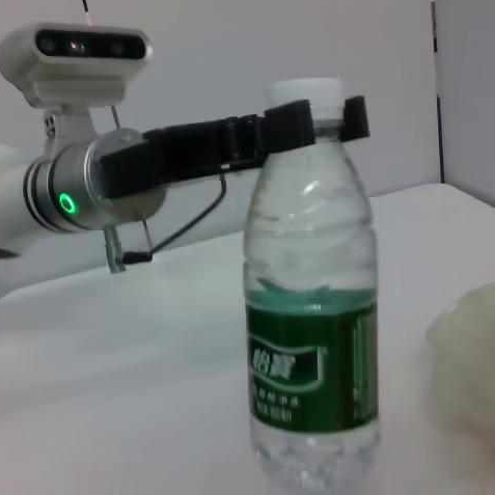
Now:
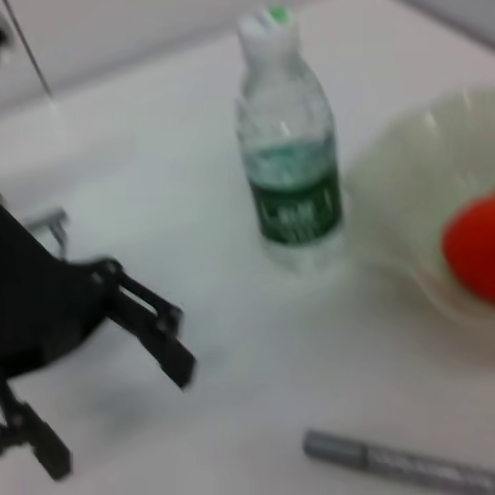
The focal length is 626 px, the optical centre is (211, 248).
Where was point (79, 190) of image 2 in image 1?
[174, 335]
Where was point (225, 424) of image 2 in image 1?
out of view
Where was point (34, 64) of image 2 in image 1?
[148, 232]
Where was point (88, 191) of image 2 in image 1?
[182, 336]
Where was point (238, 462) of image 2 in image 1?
out of view
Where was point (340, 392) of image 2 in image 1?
out of view
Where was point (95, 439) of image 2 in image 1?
out of view
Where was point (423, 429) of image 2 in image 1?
out of view
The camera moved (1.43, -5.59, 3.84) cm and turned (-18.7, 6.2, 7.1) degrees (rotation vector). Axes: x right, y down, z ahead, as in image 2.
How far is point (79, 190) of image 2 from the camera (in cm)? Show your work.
In image 1: (174, 335)
Lens distortion: small
Without the rotation = (174, 335) rotated by (18.7, -6.2, -7.1) degrees = (103, 137)
Shift in y = 137 − 190 = -53 px
Pixels from centre = 137 − 248 = -111 px
Depth = (focal length × move down − pixels from centre × move ahead) ÷ shift = (626 × (-5.59) − (-111) × 3.84) ÷ (-53) = (-3499.34 − (-426.24)) ÷ (-53) = -3073.1 ÷ (-53) = 58.0 cm
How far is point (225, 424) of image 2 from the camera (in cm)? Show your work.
In image 1: out of view, so can't triangulate
Estimated depth ≈ 36.2 cm
